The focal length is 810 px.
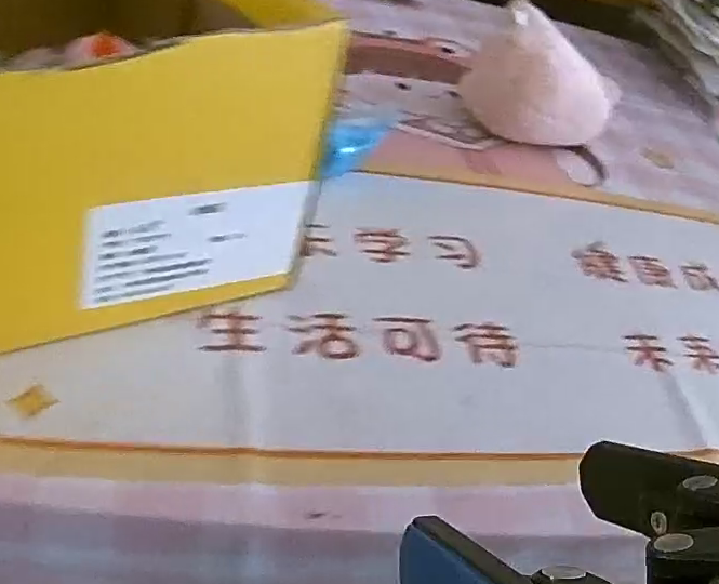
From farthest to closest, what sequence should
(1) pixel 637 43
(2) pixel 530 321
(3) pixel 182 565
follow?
(1) pixel 637 43
(2) pixel 530 321
(3) pixel 182 565

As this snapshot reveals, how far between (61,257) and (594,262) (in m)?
0.28

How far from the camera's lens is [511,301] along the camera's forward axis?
37.1 centimetres

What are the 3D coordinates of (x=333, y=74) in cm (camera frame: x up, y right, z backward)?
(7.6, -0.7, -27.5)

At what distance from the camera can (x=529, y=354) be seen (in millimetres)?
344

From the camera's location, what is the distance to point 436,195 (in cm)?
42.8

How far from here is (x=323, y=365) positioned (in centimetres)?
30.7

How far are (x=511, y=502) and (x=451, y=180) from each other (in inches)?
8.47

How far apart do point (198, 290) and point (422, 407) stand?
9.6 centimetres

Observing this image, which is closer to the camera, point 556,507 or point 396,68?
point 556,507

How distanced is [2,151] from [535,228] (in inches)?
11.42

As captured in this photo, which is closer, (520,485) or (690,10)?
(520,485)

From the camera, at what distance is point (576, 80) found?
0.47 meters

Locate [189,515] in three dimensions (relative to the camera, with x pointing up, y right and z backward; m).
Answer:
(-0.069, -0.051, -0.240)

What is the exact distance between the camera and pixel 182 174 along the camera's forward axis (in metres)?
0.26

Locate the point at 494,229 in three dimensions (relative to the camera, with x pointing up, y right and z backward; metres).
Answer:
(0.032, 0.071, -0.416)

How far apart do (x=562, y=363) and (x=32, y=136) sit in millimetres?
235

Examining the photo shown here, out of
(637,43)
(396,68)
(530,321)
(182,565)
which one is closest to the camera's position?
(182,565)

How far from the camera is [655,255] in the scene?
17.49 inches

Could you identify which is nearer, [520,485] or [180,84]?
[180,84]

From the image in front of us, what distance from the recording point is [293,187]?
30.0 cm

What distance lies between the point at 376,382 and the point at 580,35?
575mm

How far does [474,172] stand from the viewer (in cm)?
46.1
